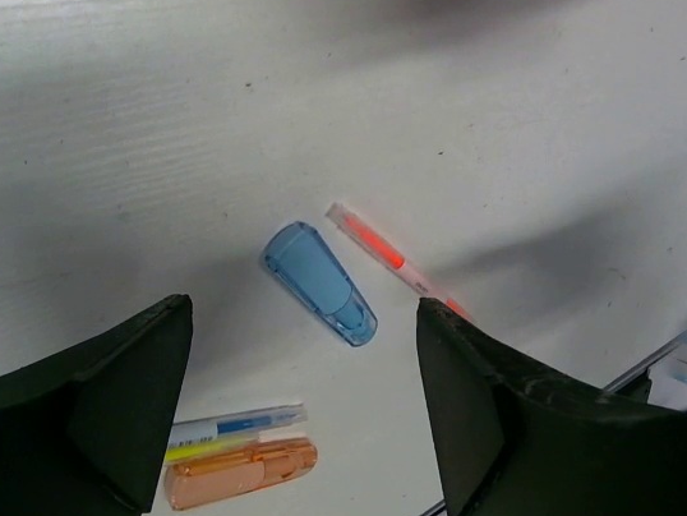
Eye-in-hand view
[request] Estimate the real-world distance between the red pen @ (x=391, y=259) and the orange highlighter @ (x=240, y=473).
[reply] About 5.3 inches
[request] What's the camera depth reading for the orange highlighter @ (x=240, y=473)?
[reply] About 10.1 inches
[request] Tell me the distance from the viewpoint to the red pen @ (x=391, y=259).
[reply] About 10.5 inches
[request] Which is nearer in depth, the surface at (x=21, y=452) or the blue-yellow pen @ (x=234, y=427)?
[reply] The surface at (x=21, y=452)
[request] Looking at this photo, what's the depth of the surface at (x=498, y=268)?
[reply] About 13.0 inches
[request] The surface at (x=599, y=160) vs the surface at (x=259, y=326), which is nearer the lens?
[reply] The surface at (x=259, y=326)
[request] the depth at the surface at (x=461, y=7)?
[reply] About 9.4 inches
